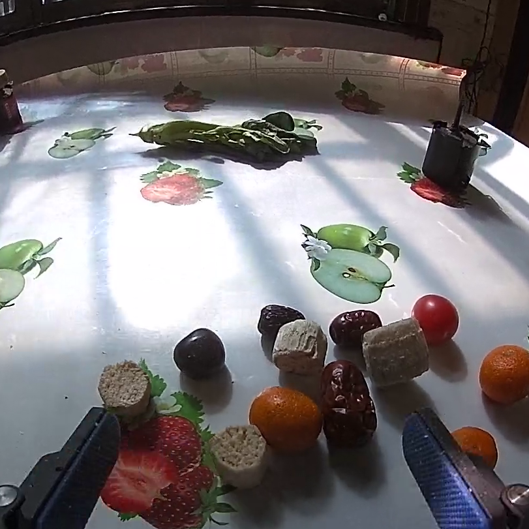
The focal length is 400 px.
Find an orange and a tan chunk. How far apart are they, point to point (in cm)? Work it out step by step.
Orange: at (287, 415), depth ≈ 16.8 cm
Tan chunk: at (395, 351), depth ≈ 19.4 cm
Offset across the image ≈ 6.1 cm
Depth offset = 19.4 − 16.8 = 2.6 cm
Straight-line distance = √(offset across the image² + depth offset²) = √(6.1² + 2.6²) = 6.6 cm
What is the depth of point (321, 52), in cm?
53.9
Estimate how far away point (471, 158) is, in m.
0.366
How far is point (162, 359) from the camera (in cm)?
21.8
